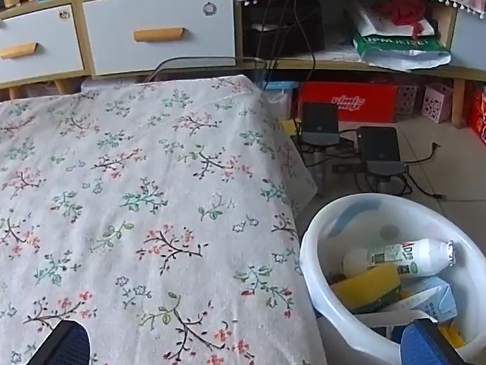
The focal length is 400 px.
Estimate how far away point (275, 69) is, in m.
1.00
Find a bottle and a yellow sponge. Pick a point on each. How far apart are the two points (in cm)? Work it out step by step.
Bottle: at (422, 258), depth: about 35.9 cm
Yellow sponge: at (371, 290), depth: about 34.0 cm
Gap across the image: about 6.3 cm
Depth gap = 35.9 - 34.0 = 1.9 cm
Distance = sqrt(gap across the image^2 + depth gap^2) = sqrt(6.3^2 + 1.9^2) = 6.6 cm
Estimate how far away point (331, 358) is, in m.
0.30
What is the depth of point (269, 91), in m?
1.03
